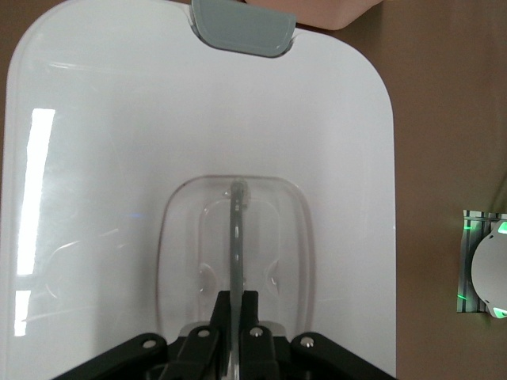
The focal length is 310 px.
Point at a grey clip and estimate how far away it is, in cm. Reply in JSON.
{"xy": [242, 23], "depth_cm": 20.7}
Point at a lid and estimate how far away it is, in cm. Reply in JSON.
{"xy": [119, 158], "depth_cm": 19.3}
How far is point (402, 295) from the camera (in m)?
0.53
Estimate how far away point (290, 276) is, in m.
0.21
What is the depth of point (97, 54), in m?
0.18
